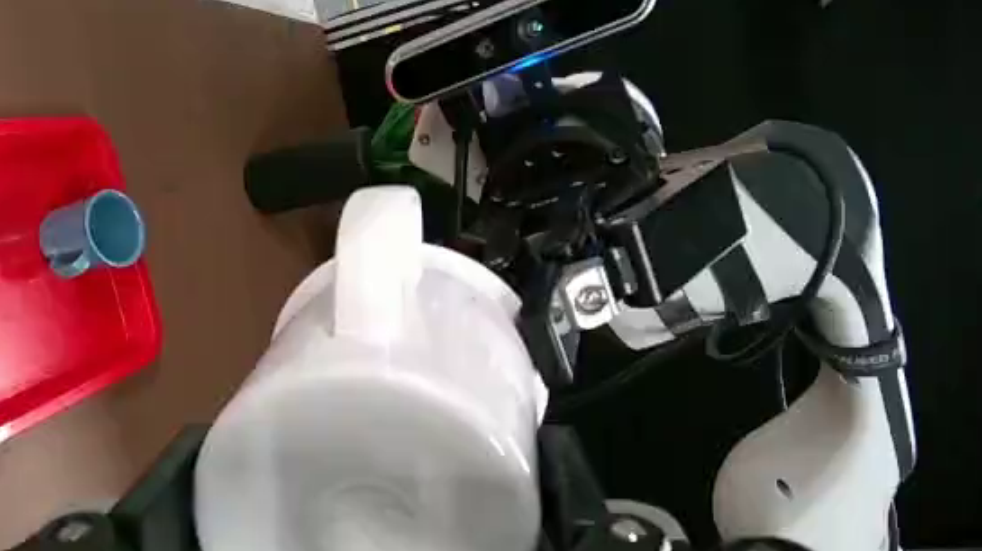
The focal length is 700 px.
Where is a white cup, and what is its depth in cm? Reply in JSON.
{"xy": [368, 490], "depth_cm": 12.0}
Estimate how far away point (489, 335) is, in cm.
14.6
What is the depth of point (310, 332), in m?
0.132
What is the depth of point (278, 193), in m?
1.010
